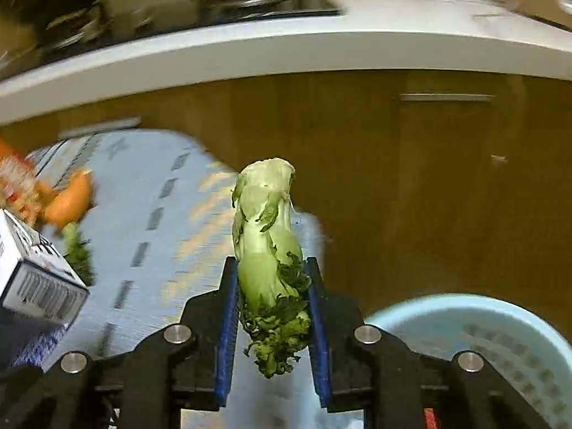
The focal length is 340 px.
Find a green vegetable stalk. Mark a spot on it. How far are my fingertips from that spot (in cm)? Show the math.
Where the fingertips would meet: pixel (275, 282), depth ≈ 12.9 cm
Green vegetable stalk: pixel (275, 318), depth ≈ 10.2 cm
Ahead = object depth − fingertip depth = 10.2 − 12.9 = -2.7 cm
Right of the fingertips ≈ 0.0 cm
Down from the fingertips ≈ 0.4 cm
Distance = √(ahead² + right² + down²) = √((-2.7)² + 0.0² + 0.4²) = 2.7 cm
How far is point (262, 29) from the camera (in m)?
0.39
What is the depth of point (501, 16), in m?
0.48
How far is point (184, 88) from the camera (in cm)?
42.3
